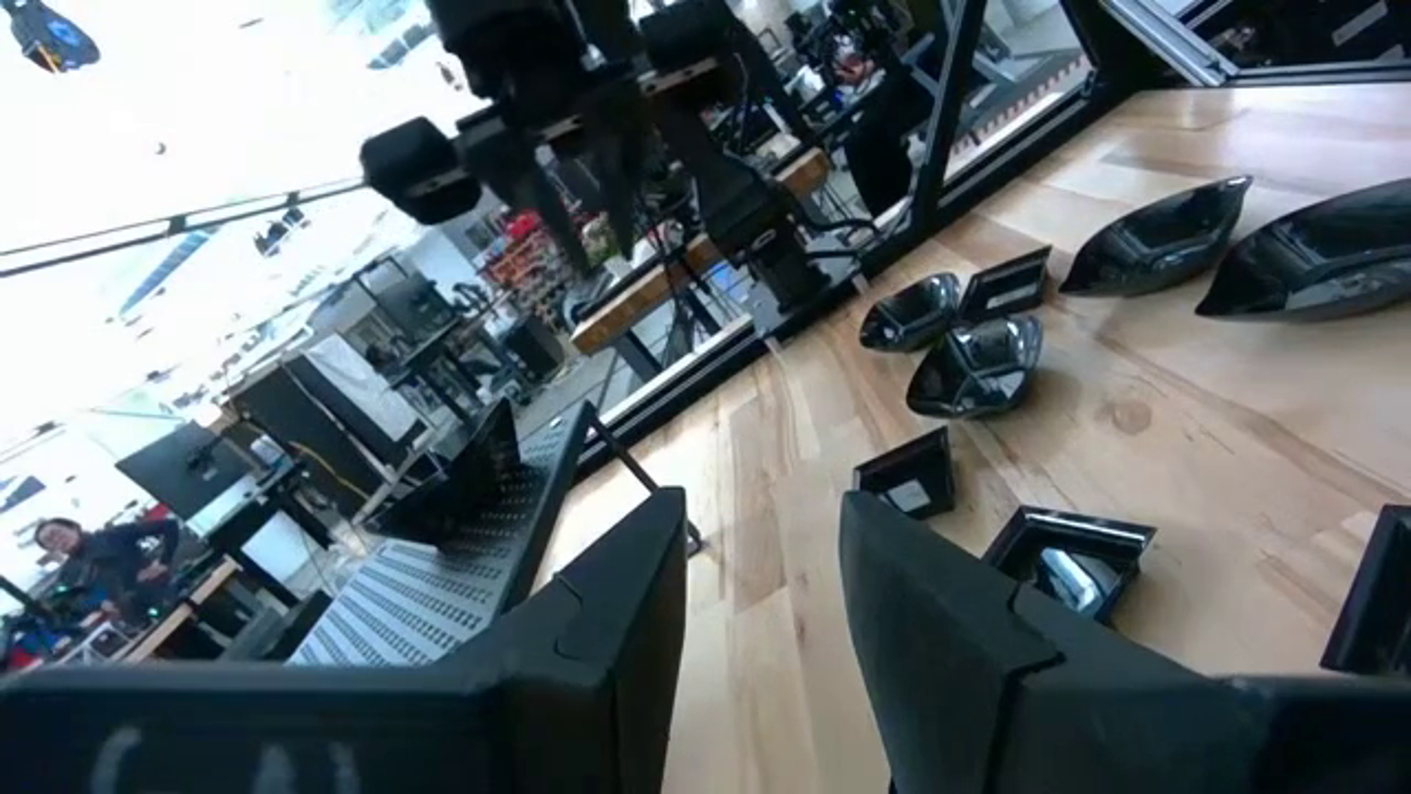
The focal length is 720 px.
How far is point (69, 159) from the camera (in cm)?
353.8
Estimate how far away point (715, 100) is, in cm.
38.1
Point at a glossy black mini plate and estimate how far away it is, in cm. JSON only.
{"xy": [1070, 552], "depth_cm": 29.5}
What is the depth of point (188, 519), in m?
3.495
